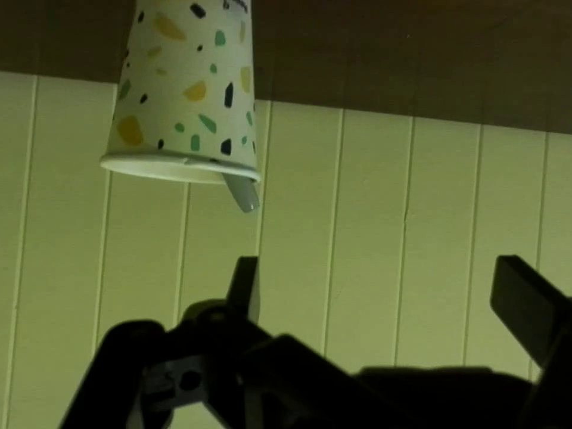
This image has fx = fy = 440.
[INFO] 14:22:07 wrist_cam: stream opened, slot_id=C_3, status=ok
Looking at this photo, what's the depth of the spot at <241, 192>? Round it. Spell it out. -> twenty-six centimetres
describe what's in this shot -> A patterned cup with a grey object poking out of it appears upside down against a pale panelled wall, with a brown surface along the top and dark gripper parts at the bottom.
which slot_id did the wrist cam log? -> C_3
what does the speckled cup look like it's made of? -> It looks like paper or thin card.
